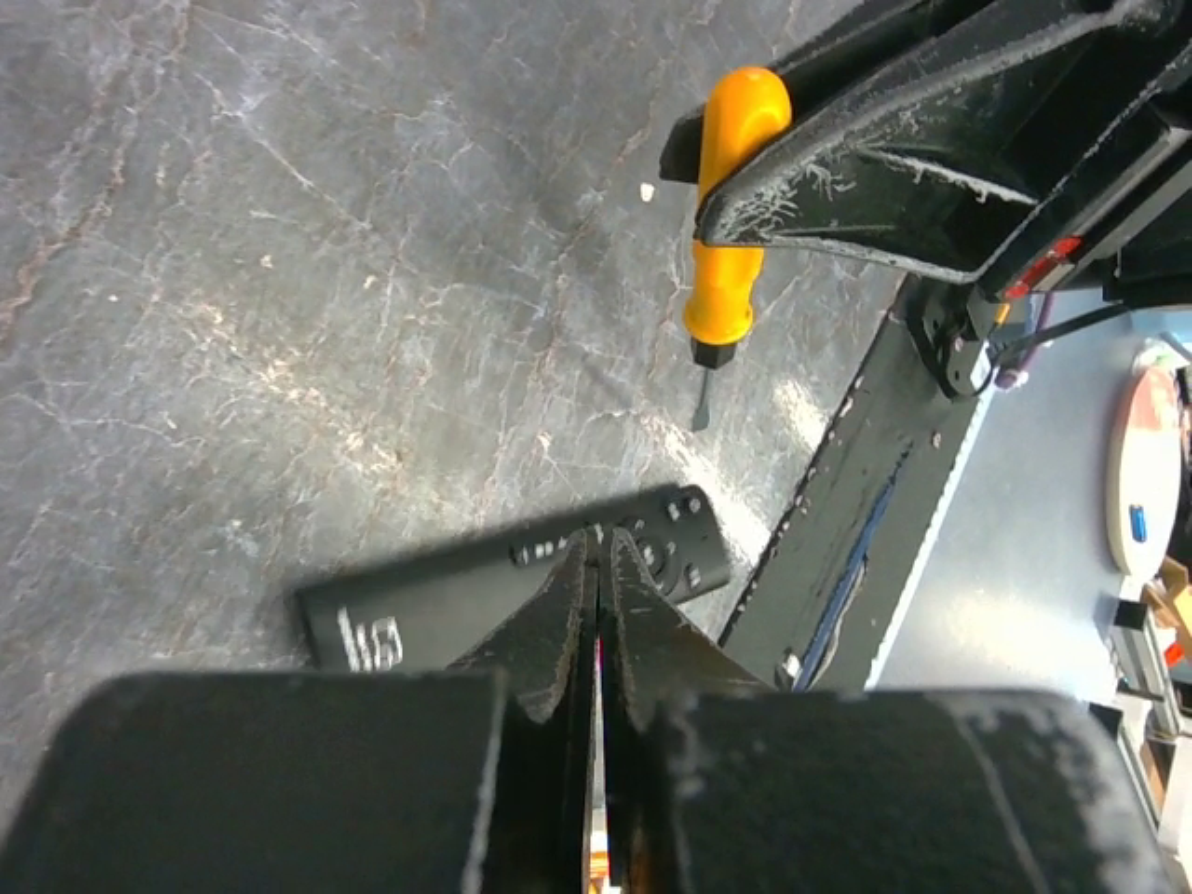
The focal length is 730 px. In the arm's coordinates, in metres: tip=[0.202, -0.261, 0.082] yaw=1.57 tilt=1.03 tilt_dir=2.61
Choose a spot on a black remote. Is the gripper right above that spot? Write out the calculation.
Black remote: at (412, 613)
Where the gripper would land: (421, 510)
Error right in the image ≈ -0.009 m
Error up in the image ≈ -0.026 m
Image right, in the arm's axes = (cos(yaw), sin(yaw)) = (cos(1.57), sin(1.57)) = (0.001, 1.000)
Image up, in the arm's axes = (-sin(yaw), cos(yaw)) = (-1.000, 0.001)
Move = error right * image right + error up * image up = -0.009 * (0.001, 1.000) + (-0.026) * (-1.000, 0.001) = (0.026, -0.009) m
Goal = tip + move = (0.202, -0.261) + (0.026, -0.009) = (0.228, -0.270) m
Length of the move = sqrt(0.026^2 + (-0.009)^2) = 0.028 m
Lined up (within 0.02 m)? 0.028 >= 0.02, so no
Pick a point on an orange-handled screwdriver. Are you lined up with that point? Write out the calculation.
Orange-handled screwdriver: at (747, 112)
Where the gripper would land: (421, 510)
Error right in the image ≈ 0.020 m
Error up in the image ≈ 0.085 m
Image right, in the arm's axes = (cos(yaw), sin(yaw)) = (cos(1.57), sin(1.57)) = (0.001, 1.000)
Image up, in the arm's axes = (-sin(yaw), cos(yaw)) = (-1.000, 0.001)
Move = error right * image right + error up * image up = 0.020 * (0.001, 1.000) + 0.085 * (-1.000, 0.001) = (-0.085, 0.020) m
Goal = tip + move = (0.202, -0.261) + (-0.085, 0.020) = (0.117, -0.241) m
Length of the move = sqrt((-0.085)^2 + 0.020^2) = 0.087 m
Lined up (within 0.02 m)? 0.087 >= 0.02, so no
